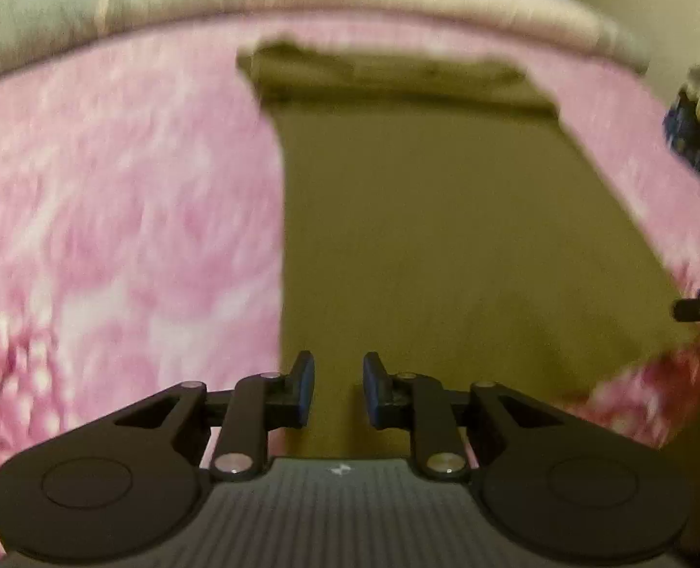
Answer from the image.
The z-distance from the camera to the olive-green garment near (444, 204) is 276 mm.
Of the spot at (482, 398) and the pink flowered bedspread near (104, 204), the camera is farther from the pink flowered bedspread near (104, 204).
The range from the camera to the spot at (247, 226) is 247 mm.
